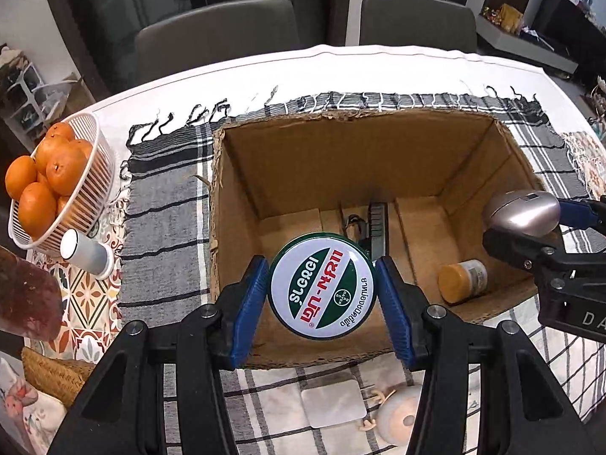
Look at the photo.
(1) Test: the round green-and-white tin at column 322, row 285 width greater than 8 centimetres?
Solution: no
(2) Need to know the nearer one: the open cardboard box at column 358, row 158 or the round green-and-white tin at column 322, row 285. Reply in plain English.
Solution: Comparing the open cardboard box at column 358, row 158 with the round green-and-white tin at column 322, row 285, the nearer to the camera is the round green-and-white tin.
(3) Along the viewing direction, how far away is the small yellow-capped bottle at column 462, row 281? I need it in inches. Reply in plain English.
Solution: Measured from the camera, the small yellow-capped bottle at column 462, row 281 is 9 inches away.
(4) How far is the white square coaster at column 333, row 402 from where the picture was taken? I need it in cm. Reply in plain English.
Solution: The depth of the white square coaster at column 333, row 402 is 18 centimetres.
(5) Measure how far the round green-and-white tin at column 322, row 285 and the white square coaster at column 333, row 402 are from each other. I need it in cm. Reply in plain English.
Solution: Taking depth into account, the round green-and-white tin at column 322, row 285 and the white square coaster at column 333, row 402 are 17 centimetres apart.
